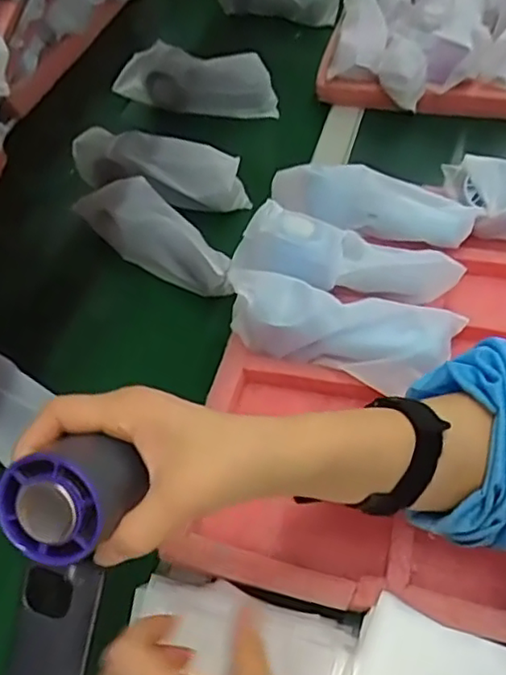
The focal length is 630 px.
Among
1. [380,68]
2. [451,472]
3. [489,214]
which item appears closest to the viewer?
[451,472]

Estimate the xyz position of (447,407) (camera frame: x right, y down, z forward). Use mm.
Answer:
(128, 47, 404)

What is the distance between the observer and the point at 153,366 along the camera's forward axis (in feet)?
2.389

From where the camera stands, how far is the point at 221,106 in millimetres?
843

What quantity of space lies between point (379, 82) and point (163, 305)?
37.2 cm

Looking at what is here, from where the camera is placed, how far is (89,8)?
3.186ft

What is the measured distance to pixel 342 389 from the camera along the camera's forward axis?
20.13 inches

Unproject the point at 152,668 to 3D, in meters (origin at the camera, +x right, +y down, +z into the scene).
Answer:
(-0.048, 0.161, 0.295)

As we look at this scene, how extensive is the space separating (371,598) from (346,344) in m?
0.199

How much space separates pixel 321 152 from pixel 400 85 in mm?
149

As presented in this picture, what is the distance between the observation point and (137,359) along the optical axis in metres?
0.743

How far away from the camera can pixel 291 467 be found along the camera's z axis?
1.053 ft

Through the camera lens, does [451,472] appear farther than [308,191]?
No

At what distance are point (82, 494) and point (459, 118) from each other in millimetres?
698

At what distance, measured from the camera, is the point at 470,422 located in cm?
38.9

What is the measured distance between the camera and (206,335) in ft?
2.209

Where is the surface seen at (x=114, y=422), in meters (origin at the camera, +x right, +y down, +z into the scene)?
(-0.067, 0.043, 0.310)

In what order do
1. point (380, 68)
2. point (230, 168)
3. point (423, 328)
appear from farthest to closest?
point (380, 68) > point (230, 168) > point (423, 328)

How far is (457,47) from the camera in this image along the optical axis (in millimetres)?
745

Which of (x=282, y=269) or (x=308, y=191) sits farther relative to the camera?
(x=308, y=191)

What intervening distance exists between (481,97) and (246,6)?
408 mm

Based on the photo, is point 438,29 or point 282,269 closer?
point 282,269

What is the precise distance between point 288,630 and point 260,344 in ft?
0.755
